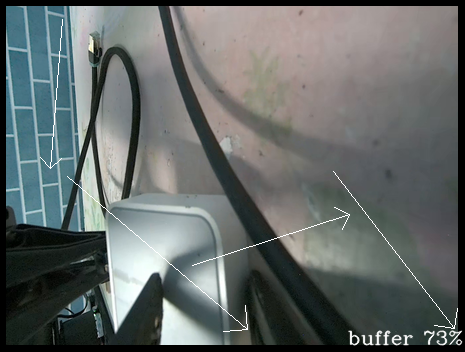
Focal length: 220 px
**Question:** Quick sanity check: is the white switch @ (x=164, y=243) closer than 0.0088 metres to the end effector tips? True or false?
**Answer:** False.

